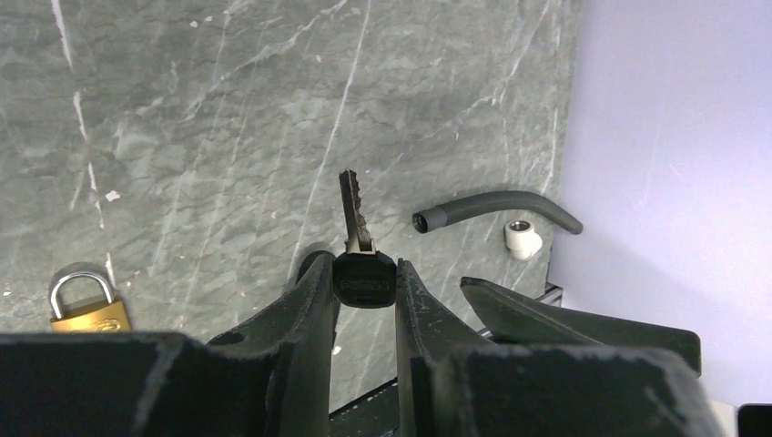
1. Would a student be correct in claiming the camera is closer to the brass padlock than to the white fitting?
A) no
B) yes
B
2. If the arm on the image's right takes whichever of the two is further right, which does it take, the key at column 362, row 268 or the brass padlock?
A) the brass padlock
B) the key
B
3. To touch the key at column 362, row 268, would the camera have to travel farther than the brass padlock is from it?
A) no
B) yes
A
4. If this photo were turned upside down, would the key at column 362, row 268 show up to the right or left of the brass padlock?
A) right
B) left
B
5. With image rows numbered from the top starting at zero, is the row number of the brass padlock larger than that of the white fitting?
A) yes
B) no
A
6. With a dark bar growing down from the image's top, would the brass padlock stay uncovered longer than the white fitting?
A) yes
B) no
A
